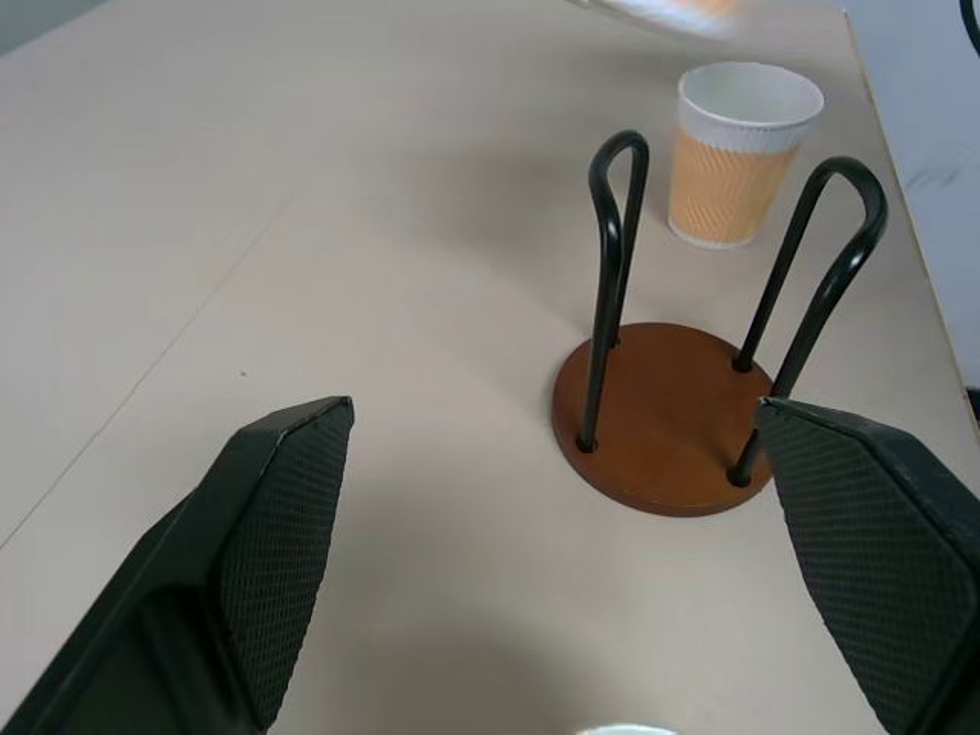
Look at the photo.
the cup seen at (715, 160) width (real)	2 inches.
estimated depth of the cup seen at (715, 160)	12 inches.
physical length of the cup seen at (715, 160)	4 inches.
